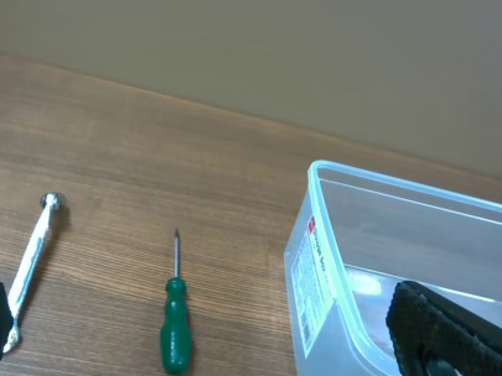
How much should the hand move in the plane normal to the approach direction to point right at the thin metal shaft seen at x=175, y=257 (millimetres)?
Left: 24 millimetres and down: 150 millimetres
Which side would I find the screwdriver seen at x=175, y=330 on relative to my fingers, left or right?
Left
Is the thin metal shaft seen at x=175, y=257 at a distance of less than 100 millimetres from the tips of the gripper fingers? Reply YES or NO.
NO
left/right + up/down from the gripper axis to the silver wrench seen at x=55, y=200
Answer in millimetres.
Left: 125 millimetres and down: 108 millimetres
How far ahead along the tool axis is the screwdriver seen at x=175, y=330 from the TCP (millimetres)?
Approximately 115 millimetres
